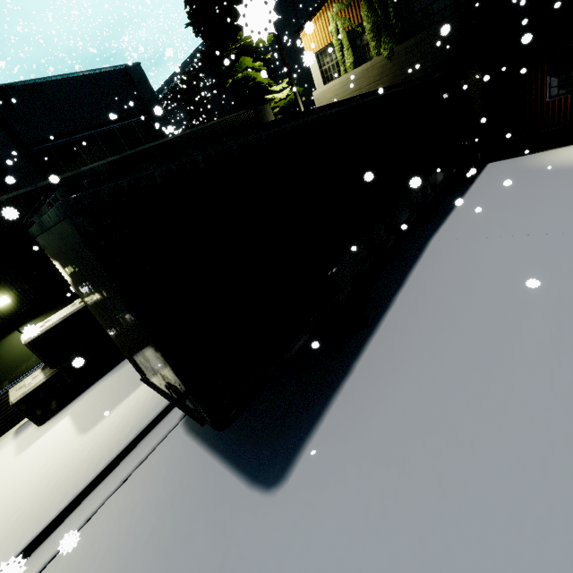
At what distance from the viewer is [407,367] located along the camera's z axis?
471cm

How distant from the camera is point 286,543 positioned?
132 inches

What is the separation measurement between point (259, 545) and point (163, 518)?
1.68 m

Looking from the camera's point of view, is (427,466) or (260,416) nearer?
(427,466)

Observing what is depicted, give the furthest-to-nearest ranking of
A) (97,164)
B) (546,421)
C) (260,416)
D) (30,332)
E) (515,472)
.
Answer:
(97,164) > (260,416) > (546,421) > (515,472) > (30,332)

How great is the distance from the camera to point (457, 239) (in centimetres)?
732

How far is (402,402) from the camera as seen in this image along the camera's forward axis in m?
4.25

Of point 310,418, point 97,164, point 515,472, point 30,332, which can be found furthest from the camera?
point 97,164

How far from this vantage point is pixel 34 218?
336 cm

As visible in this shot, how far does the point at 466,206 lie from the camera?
913 cm

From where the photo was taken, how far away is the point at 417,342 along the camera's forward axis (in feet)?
16.6

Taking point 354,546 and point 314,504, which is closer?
point 354,546

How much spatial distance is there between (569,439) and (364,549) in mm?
2542

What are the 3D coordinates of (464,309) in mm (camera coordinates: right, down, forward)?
(3286, 422, 5297)

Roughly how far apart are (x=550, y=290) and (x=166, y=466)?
23.8 feet

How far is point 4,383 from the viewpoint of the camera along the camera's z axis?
298 inches

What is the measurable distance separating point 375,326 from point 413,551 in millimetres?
3526

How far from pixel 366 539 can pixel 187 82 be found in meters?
43.1

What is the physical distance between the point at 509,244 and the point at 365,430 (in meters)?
5.31

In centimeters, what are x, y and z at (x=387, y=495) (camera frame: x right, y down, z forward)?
(118, 246, 337)

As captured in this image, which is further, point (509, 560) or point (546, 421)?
point (546, 421)

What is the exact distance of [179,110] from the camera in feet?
146

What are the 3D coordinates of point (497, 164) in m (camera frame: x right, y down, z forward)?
(8.96, -5.19, 12.17)
